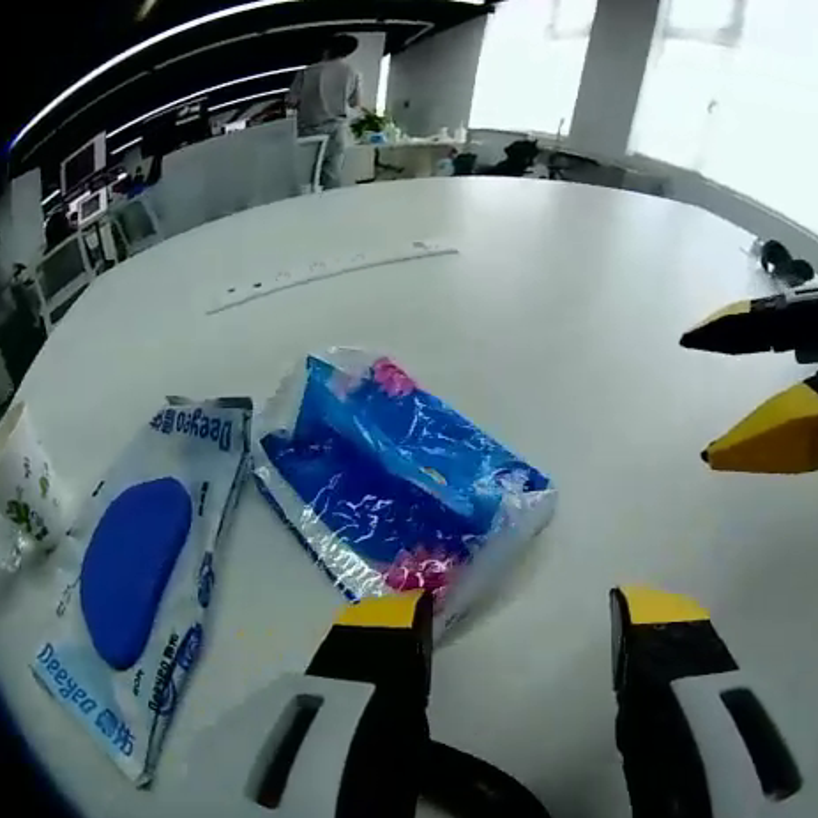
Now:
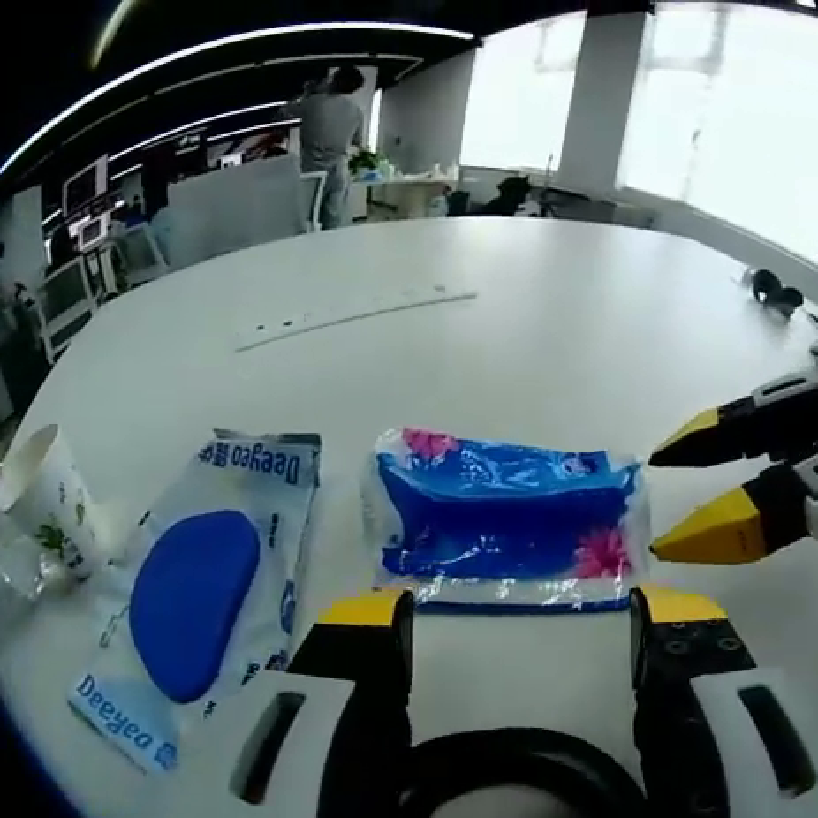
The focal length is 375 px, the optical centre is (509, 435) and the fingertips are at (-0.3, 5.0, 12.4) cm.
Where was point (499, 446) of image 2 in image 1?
[445, 408]
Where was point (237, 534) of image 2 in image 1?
[173, 501]
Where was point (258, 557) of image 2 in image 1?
[189, 525]
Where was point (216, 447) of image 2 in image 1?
[165, 414]
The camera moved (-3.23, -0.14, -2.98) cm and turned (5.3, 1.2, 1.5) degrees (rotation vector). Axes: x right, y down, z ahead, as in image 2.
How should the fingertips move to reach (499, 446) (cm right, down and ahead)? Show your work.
Same point in image 1: (445, 408)
Lens distortion: small
Without the rotation = (445, 408) rotated by (-5.3, -1.2, -1.5) degrees = (437, 444)
Shift in x = 437 − 499 = -62 px
Pixels from centre = 437 − 509 = -72 px
Depth = (focal length × move right − pixels from centre × move ahead) / shift = (375 × (-3.23) − (-72) × (-2.98)) / (-62) = (-1211.25 − 214.56) / (-62) = -1425.81 / (-62) = 23.0 cm
Right of the camera = (x − centre x) × depth / focal length = (499 − 509) × 23.0 / 375 = -0.6 cm
Down from the camera = (y − centre y) × depth / focal length = (446 − 435) × 23.0 / 375 = 0.7 cm
Offset = (right, down, depth) − fingertips = (-0.6, 0.7, 23.0) − (-0.3, 5.0, 12.4) = (-0.3, -4.3, 10.6) cm
Would the fingertips close on that exact spot? no
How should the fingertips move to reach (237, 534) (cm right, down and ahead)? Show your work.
Same point in image 1: (173, 501)
Lens distortion: too large to triangulate
Estimated depth ≈ 15.5 cm
Right of the camera ≈ -14.4 cm
Down from the camera ≈ 5.2 cm
Offset = (right, down, depth) − fingertips = (-14.4, 5.2, 15.5) − (-0.3, 5.0, 12.4) = (-14.1, 0.2, 3.1) cm
Would the fingertips close on that exact spot? no
